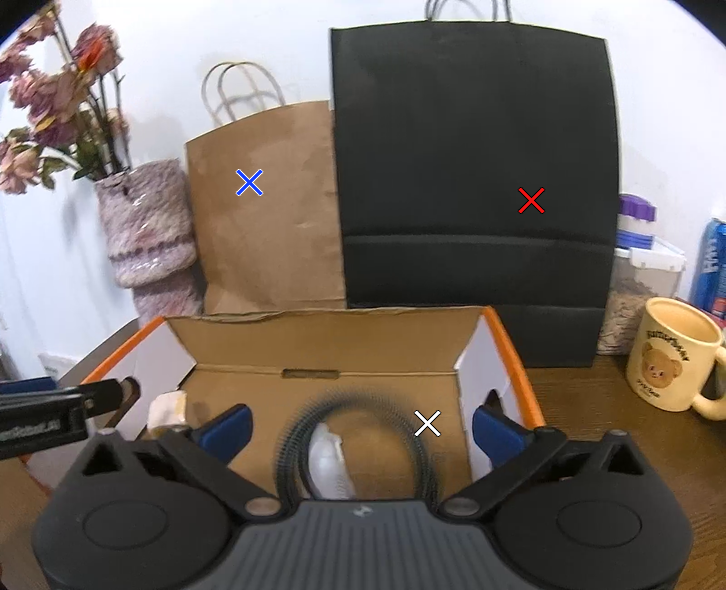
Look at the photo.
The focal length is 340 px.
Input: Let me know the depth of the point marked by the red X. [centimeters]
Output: That's 24.2 centimeters.
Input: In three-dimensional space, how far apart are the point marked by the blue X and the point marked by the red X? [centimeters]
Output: Just about 28.5 centimeters.
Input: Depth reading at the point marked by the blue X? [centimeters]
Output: About 33.1 centimeters from the camera.
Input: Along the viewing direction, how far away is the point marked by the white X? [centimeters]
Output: Somewhere near 25.7 centimeters.
